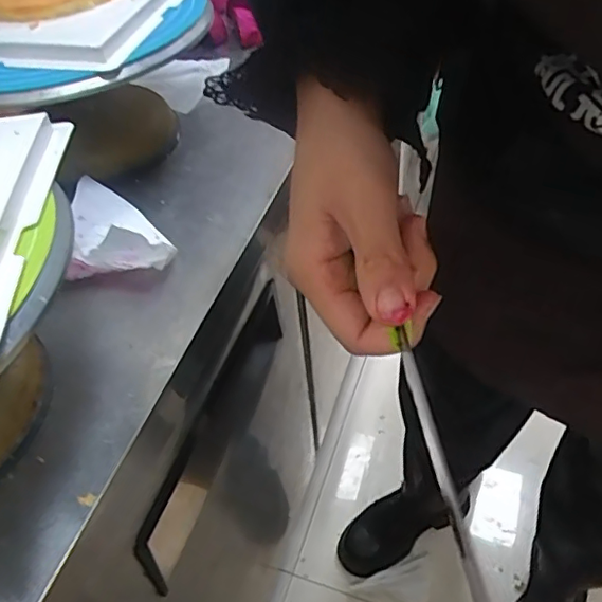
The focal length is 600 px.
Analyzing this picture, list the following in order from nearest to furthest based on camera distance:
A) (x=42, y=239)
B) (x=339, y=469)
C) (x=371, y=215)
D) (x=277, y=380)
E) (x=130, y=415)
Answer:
(x=371, y=215)
(x=42, y=239)
(x=130, y=415)
(x=277, y=380)
(x=339, y=469)

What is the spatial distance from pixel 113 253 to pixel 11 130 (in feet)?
0.41

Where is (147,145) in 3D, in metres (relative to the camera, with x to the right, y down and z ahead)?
(-0.168, -0.170, 0.645)

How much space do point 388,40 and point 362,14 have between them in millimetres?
25

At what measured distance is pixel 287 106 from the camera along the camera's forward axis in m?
0.37

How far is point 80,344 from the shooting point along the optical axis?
0.45m

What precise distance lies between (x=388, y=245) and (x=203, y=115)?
51.1cm

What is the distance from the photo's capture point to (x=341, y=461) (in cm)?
130.9

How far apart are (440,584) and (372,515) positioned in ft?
0.55

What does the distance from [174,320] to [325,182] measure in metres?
0.24

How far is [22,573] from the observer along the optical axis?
0.34 meters

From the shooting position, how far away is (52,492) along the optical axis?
37.4 cm

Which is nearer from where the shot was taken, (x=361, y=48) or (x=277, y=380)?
(x=361, y=48)

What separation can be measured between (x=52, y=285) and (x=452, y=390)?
0.58 metres

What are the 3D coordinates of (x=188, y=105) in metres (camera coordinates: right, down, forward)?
(-0.138, -0.240, 0.724)

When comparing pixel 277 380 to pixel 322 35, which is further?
pixel 277 380

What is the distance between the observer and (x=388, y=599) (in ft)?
3.55

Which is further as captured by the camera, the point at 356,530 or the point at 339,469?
the point at 339,469

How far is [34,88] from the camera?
470 mm

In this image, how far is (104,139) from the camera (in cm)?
61.0

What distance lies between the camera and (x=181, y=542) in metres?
0.55

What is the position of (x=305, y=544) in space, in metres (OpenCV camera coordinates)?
(0.007, 0.461, 1.140)

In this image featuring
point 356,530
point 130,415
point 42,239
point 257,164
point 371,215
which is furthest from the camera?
point 356,530
